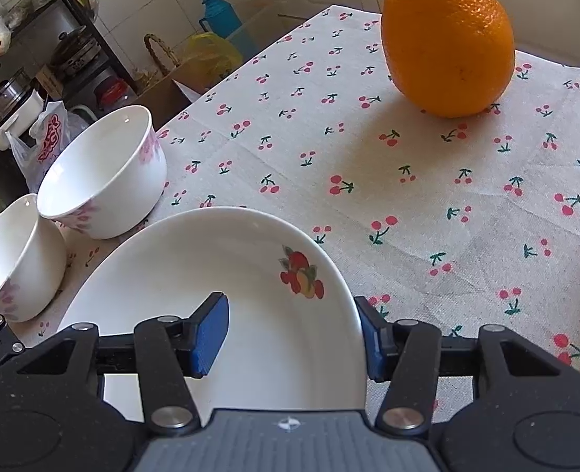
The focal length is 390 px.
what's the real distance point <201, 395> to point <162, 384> about 9.7 centimetres
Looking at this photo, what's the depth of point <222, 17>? about 140.1 centimetres
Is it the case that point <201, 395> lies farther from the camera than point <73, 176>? no
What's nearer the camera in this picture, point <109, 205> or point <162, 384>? point <162, 384>
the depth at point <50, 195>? about 26.1 centimetres
